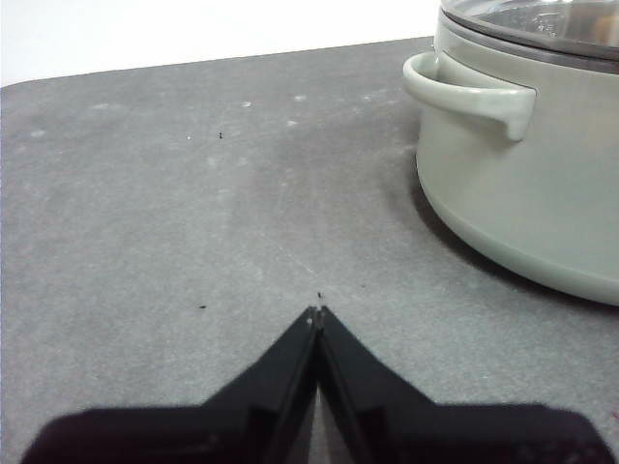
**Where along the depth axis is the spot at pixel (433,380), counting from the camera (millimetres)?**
It's about 218 mm away.

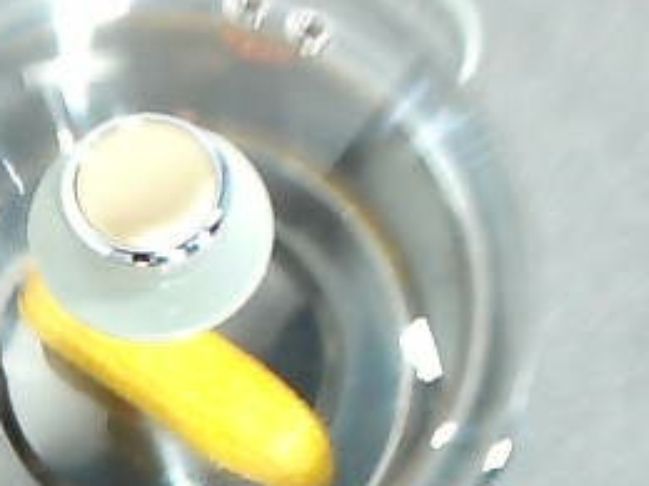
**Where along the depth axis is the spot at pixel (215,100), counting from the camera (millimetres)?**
It's about 428 mm away.

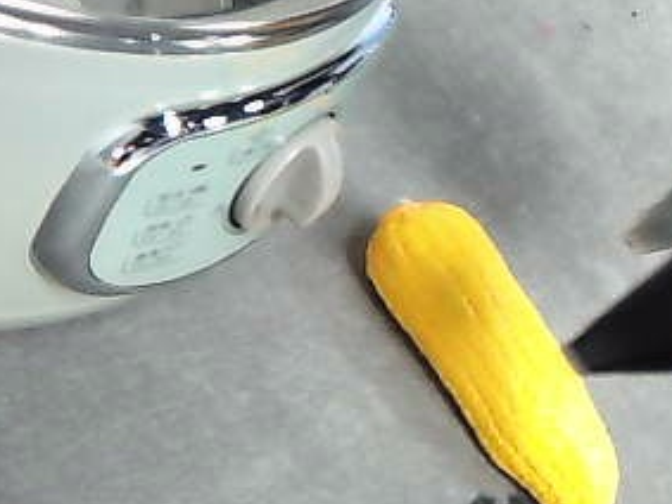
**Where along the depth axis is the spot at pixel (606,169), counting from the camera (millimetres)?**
It's about 521 mm away.

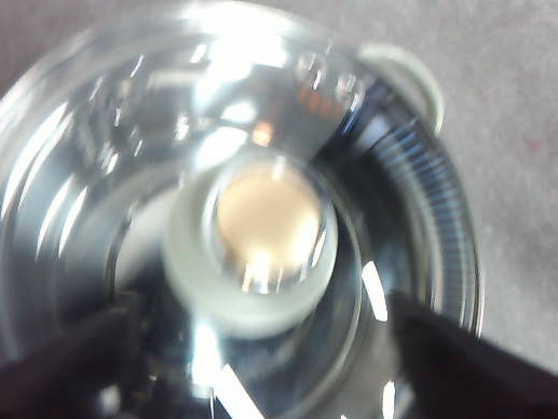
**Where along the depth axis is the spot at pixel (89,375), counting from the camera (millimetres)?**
It's about 98 mm away.

